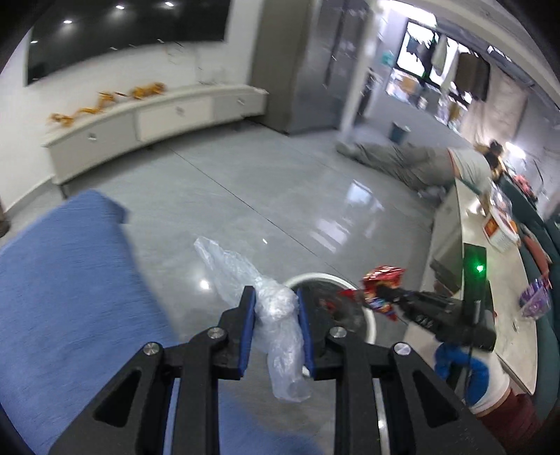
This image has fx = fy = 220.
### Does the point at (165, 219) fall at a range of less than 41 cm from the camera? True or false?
false

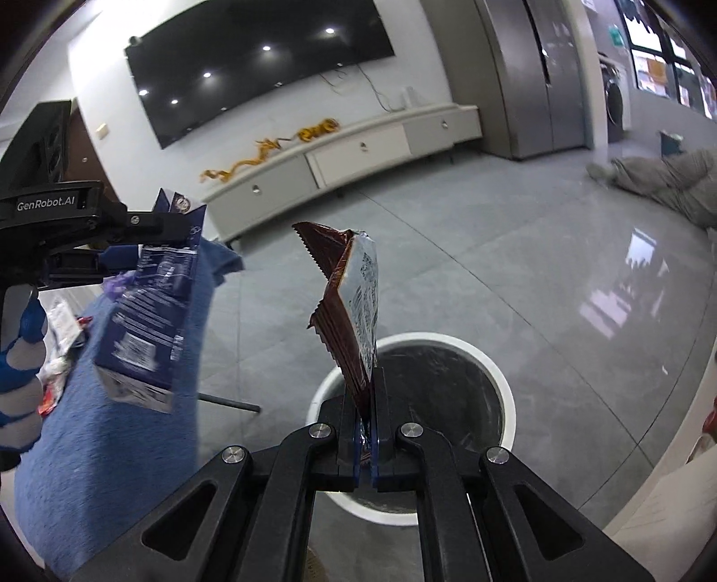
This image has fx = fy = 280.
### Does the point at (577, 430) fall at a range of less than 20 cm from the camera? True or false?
false

